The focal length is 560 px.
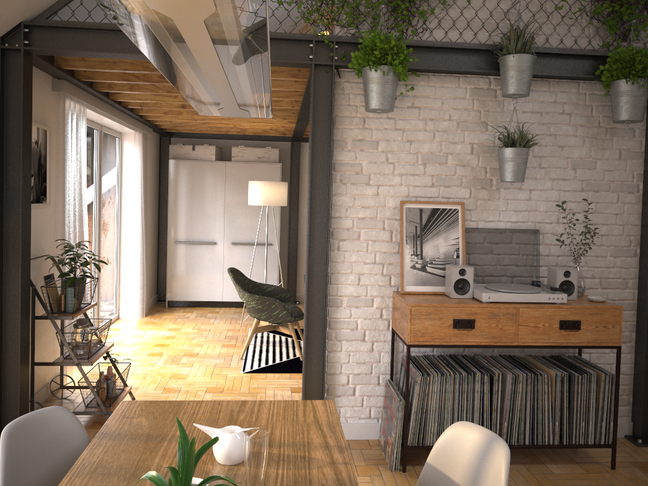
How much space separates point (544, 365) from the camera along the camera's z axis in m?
3.40

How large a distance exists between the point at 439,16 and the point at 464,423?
8.56 ft

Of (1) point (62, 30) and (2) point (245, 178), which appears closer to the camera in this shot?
(1) point (62, 30)

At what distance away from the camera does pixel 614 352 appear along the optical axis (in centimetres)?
373

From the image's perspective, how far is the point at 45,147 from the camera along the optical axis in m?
3.97

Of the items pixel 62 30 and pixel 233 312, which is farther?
pixel 233 312

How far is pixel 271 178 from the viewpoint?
7627mm

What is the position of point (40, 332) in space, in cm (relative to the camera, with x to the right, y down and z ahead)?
(-203, 81, 402)

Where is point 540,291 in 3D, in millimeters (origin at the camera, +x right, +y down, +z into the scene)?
(1275, 426, 3309)

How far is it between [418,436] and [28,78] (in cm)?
309

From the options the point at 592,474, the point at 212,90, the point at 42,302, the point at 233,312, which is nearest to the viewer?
the point at 212,90

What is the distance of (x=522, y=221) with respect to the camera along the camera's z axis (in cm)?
364

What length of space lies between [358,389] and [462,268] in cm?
103

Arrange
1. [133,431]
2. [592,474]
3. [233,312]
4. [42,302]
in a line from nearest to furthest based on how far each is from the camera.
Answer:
1. [133,431]
2. [592,474]
3. [42,302]
4. [233,312]

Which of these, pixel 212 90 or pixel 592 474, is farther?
pixel 592 474

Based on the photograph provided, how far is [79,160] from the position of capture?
4558mm

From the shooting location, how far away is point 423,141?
3569 millimetres

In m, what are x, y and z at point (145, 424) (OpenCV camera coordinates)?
(-0.60, 0.69, 1.89)

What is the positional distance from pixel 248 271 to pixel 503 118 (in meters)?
4.79

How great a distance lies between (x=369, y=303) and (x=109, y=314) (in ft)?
13.3

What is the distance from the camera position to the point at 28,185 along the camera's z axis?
3361mm

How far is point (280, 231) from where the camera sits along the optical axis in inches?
324

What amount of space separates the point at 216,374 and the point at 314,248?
1958 mm
